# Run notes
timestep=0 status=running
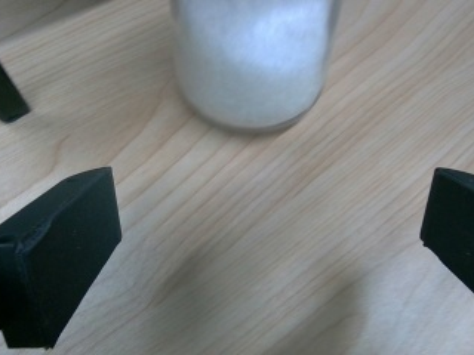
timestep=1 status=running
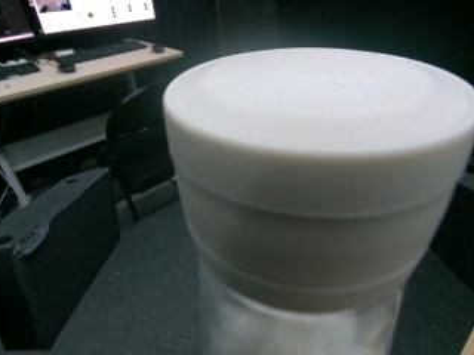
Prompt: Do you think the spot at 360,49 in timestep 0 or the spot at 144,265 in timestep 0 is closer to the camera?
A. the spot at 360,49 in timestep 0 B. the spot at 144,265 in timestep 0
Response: B. the spot at 144,265 in timestep 0

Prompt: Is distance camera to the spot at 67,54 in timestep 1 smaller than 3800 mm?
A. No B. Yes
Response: B. Yes

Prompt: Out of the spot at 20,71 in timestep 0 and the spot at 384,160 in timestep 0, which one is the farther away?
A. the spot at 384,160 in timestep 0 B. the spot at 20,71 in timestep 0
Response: B. the spot at 20,71 in timestep 0

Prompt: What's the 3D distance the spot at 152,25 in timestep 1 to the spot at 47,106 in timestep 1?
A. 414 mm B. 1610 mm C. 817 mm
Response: C. 817 mm

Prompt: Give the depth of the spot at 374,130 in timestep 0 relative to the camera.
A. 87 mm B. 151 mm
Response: B. 151 mm

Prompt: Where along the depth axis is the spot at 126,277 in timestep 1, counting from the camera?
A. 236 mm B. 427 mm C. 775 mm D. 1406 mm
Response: D. 1406 mm

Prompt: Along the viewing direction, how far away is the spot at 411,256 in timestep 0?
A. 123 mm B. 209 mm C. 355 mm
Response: A. 123 mm

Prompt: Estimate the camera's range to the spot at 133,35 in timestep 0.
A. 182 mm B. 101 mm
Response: A. 182 mm

